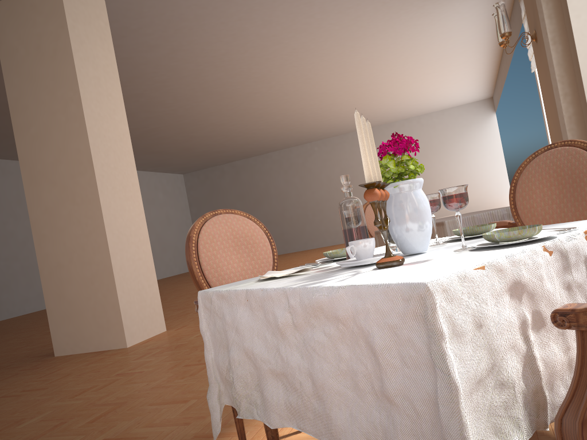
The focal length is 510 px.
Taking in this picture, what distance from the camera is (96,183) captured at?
4835 mm

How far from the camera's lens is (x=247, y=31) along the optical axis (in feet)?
26.1

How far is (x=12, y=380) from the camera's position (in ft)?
14.0

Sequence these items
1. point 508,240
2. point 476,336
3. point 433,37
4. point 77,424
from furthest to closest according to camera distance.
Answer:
point 433,37 > point 77,424 > point 508,240 > point 476,336

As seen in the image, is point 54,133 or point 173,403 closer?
point 173,403

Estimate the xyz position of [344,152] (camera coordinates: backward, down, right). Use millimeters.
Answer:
(-18911, -2736, 1909)

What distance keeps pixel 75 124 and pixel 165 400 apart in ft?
10.3

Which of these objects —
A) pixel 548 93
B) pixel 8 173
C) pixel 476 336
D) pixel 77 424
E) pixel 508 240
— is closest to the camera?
pixel 476 336

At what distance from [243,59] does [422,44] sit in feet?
12.2

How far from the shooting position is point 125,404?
2.90 meters

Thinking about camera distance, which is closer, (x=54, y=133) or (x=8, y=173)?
(x=54, y=133)

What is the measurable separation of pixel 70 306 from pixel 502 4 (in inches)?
185

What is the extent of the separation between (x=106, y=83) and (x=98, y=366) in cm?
285

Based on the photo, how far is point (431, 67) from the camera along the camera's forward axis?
1207 cm

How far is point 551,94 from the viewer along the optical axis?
387cm

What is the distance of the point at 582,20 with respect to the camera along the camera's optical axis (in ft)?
11.5

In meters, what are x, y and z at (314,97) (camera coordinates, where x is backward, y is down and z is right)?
(-12.77, -3.23, 0.54)

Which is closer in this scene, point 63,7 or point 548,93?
point 548,93

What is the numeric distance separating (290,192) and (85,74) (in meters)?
14.9

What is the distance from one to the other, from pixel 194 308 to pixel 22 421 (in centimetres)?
410

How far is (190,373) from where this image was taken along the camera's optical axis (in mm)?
3338

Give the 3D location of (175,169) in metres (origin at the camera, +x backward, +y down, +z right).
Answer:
(-19.55, -2.19, -4.55)

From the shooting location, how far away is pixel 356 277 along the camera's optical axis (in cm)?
97
